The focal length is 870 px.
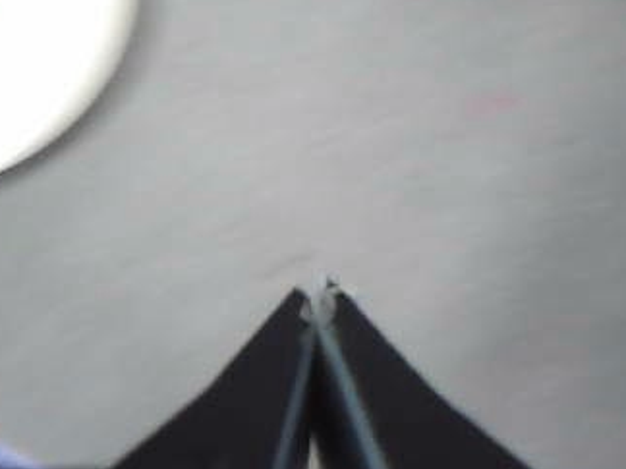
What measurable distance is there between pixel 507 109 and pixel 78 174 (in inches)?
8.40

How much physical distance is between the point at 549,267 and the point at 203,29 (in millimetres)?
205

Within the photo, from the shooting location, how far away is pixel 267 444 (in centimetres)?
8.7

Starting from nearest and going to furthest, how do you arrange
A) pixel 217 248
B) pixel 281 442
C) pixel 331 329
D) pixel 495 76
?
pixel 281 442 < pixel 331 329 < pixel 217 248 < pixel 495 76

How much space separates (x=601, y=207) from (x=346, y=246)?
0.132 meters

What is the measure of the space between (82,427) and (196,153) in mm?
129

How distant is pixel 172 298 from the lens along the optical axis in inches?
15.46

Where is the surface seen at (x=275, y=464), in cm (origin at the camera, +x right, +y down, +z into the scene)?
(-0.4, 2.2, 8.6)

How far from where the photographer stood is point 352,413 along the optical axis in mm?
96

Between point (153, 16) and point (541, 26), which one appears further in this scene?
point (541, 26)

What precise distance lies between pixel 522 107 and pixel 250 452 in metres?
0.382

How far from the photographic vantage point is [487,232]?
1.388 feet

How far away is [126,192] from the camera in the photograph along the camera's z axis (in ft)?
1.311

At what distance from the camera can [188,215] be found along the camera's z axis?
402 millimetres

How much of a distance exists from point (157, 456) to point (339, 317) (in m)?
0.039

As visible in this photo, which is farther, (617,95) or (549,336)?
(617,95)

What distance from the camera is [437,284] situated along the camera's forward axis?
41.4 centimetres

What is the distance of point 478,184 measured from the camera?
428mm

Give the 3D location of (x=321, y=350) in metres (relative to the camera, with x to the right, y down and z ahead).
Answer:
(0.001, 0.014, 0.111)

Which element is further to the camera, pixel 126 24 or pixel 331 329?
pixel 126 24

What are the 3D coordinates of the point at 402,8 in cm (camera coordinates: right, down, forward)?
(4.7, -11.8, 44.3)

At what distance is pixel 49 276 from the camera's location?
1.266 feet

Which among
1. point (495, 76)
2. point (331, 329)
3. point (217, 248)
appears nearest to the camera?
point (331, 329)
